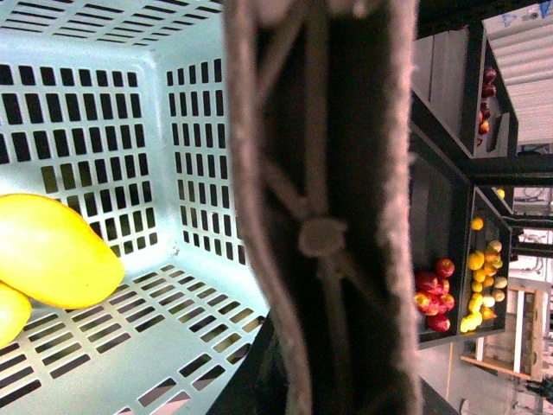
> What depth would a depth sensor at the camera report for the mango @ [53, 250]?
The mango @ [53, 250] sits about 22.2 centimetres away.
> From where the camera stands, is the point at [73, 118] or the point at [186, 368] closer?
The nearer one is the point at [186, 368].
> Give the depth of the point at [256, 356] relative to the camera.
Looks like 9.7 centimetres.
